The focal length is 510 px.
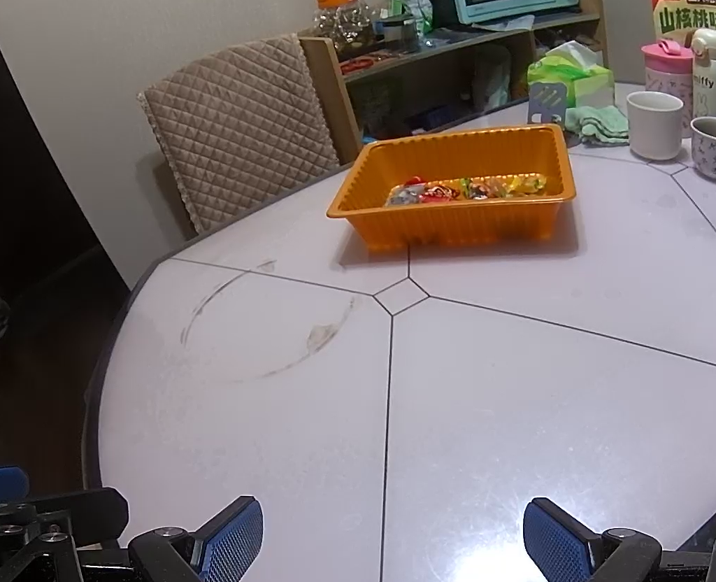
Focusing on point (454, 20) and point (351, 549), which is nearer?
point (351, 549)

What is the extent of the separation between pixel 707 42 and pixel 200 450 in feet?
2.700

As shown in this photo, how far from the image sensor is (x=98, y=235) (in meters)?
1.524

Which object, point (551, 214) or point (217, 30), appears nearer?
point (551, 214)

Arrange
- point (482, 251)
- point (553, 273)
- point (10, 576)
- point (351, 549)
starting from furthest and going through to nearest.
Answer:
point (482, 251) → point (553, 273) → point (351, 549) → point (10, 576)

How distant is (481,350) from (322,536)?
0.709 ft

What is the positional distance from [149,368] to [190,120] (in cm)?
88.3

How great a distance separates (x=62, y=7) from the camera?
1155 millimetres

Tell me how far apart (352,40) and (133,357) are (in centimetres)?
108.5

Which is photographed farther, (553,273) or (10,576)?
(553,273)

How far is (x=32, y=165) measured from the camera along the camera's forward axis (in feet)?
8.015

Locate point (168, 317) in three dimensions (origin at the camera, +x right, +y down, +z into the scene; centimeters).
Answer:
(-25.2, 2.8, 66.5)

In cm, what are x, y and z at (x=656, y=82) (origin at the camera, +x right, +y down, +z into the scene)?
(44.9, -34.6, 67.8)

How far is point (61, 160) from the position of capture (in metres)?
1.365

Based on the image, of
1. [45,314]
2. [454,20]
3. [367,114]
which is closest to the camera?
[454,20]

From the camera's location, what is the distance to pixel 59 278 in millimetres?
2808

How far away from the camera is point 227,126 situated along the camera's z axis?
4.295ft

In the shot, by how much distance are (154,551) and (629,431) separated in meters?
0.372

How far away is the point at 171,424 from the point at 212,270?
0.275 m

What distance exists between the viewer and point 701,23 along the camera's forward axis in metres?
0.653

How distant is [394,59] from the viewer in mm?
1235

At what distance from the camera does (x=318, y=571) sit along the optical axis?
33.5cm

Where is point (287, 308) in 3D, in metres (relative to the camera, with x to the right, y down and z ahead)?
(-0.080, 0.019, 0.596)
